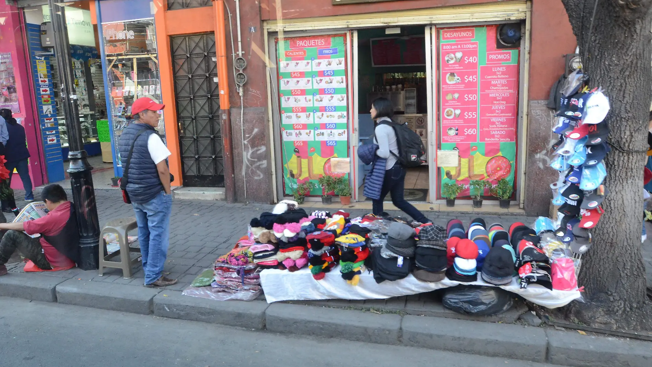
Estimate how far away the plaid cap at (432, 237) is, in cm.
407.8
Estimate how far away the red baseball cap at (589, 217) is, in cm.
383.7
